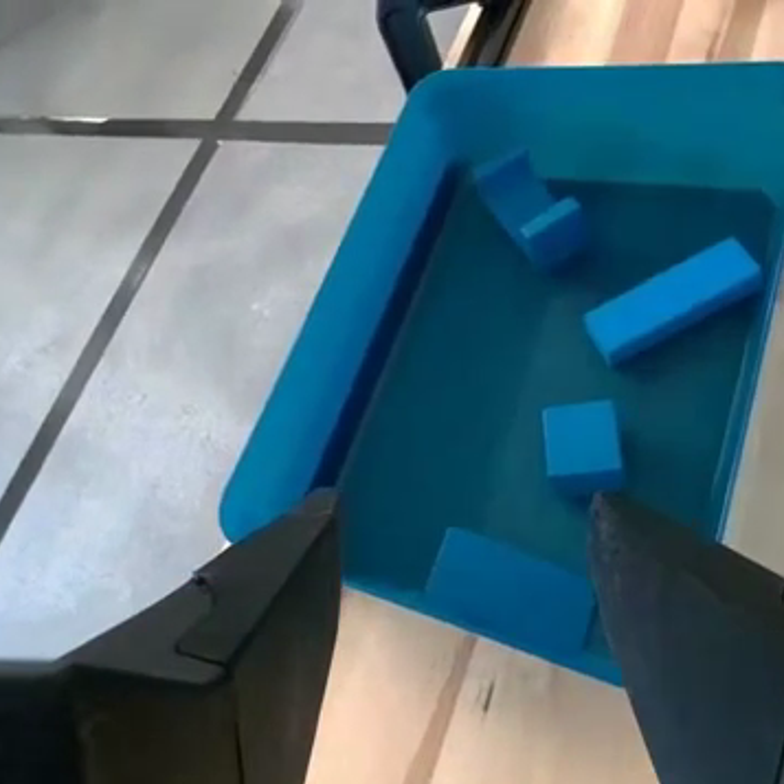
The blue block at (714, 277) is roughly 2.6 centimeters across.
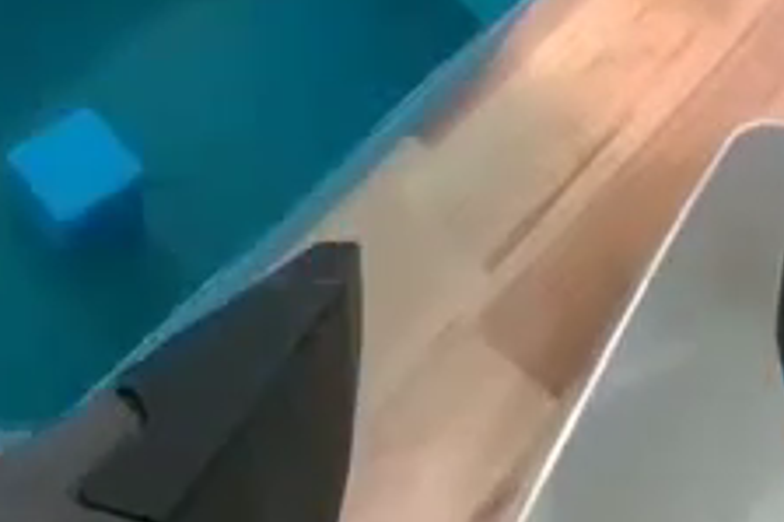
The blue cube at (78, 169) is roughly 3.0 centimeters across.
